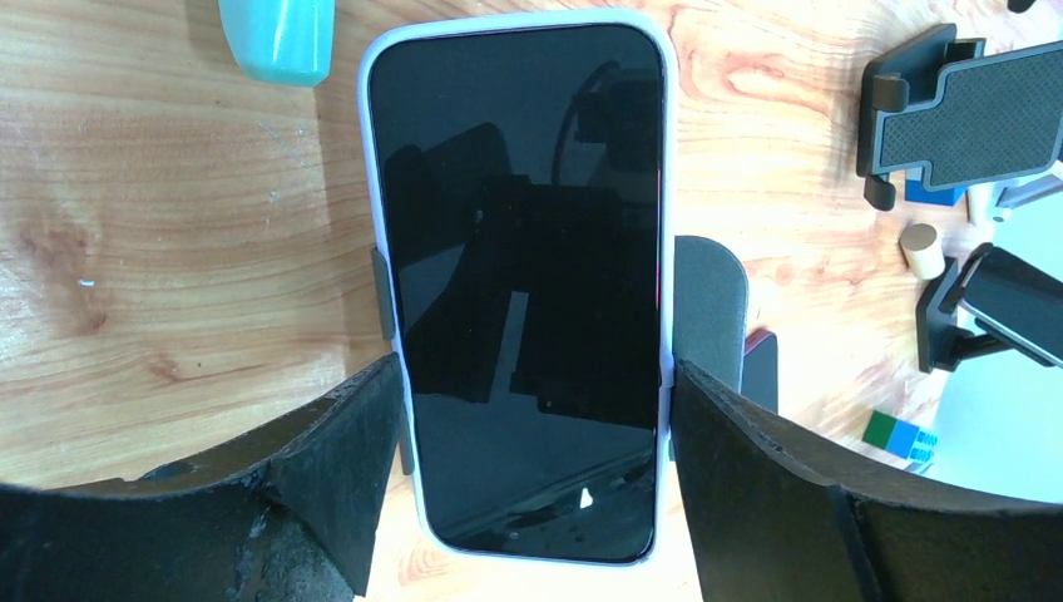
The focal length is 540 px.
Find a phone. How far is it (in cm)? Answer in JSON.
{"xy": [518, 103], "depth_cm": 12.1}
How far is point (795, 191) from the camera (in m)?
0.299
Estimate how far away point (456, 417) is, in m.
0.150
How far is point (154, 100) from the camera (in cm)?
11.8
